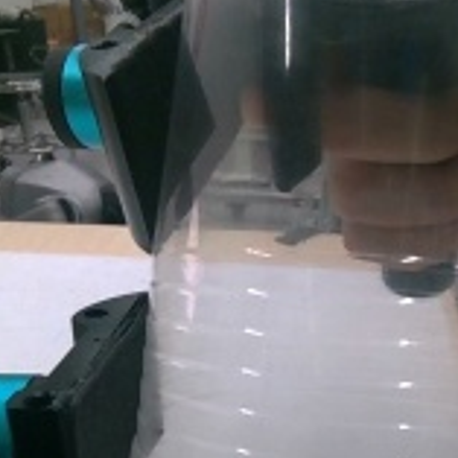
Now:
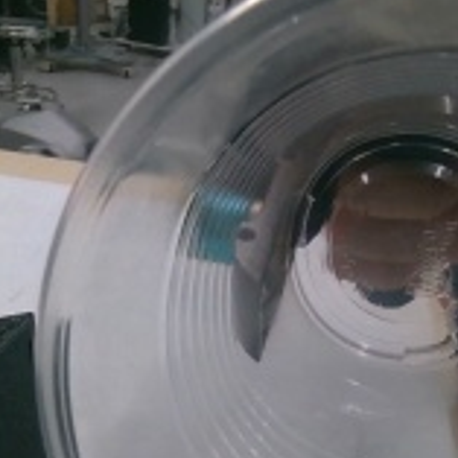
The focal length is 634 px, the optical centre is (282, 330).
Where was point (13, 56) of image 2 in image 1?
[21, 110]
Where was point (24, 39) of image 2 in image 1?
[30, 92]
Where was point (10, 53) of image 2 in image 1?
[18, 107]
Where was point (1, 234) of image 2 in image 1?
[24, 316]
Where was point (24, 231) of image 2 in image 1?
[46, 310]
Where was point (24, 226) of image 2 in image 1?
[45, 304]
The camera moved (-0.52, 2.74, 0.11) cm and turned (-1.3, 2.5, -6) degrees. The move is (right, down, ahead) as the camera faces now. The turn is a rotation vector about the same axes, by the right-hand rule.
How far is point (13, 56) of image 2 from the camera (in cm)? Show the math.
Same point in image 1: (21, 110)
Lens distortion: small
Without the rotation = (21, 110) rotated by (1.3, -2.5, 6) degrees = (12, 61)
Disparity in y = 61 - 56 = 5 px, too small to triangulate
Depth ≈ 313.3 cm
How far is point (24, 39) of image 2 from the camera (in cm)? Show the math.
Same point in image 1: (30, 92)
Lens distortion: small
Without the rotation = (30, 92) rotated by (1.3, -2.5, 6) degrees = (23, 44)
Disparity in y = 44 - 39 = 5 px, too small to triangulate
Depth ≈ 310.6 cm
